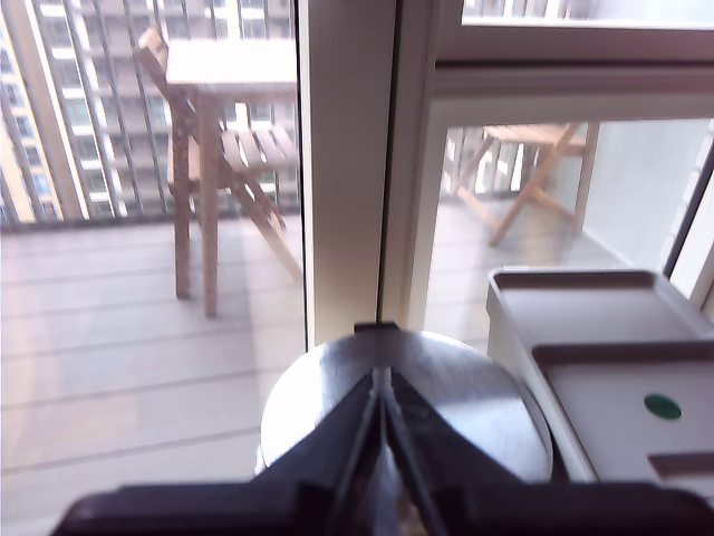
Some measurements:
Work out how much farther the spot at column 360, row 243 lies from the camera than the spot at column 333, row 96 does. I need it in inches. Around 4.3 in
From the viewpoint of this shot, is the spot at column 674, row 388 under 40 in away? Yes
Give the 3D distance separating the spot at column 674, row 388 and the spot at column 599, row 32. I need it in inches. Around 17.9 in
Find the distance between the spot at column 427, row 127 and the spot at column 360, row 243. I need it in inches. Around 6.9 in
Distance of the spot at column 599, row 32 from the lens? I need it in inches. Around 26.1 in
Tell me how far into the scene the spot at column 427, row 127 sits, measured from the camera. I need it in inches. Around 25.3 in
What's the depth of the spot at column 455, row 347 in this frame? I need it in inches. Around 24.3 in
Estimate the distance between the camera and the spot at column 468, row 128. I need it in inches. Around 28.2 in
